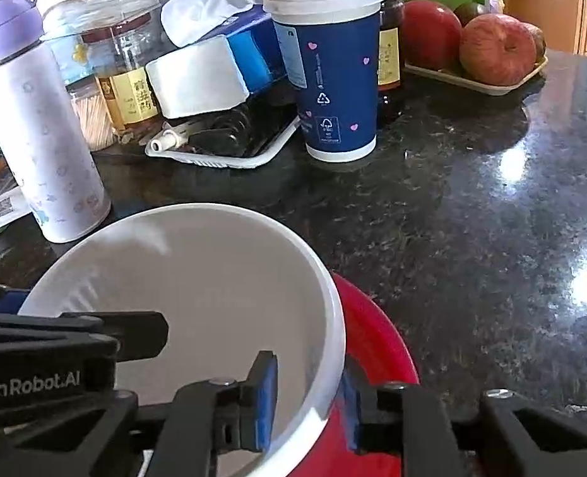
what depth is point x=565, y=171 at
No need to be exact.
33 centimetres.
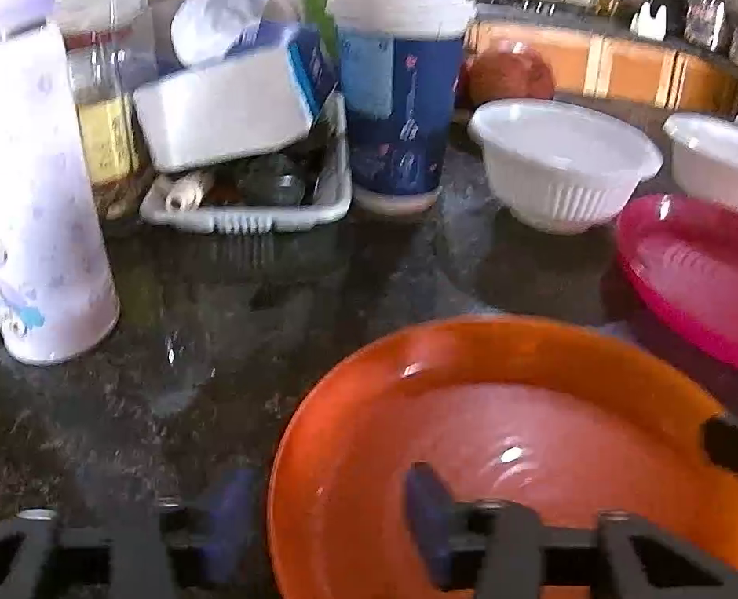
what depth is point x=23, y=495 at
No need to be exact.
19 centimetres.
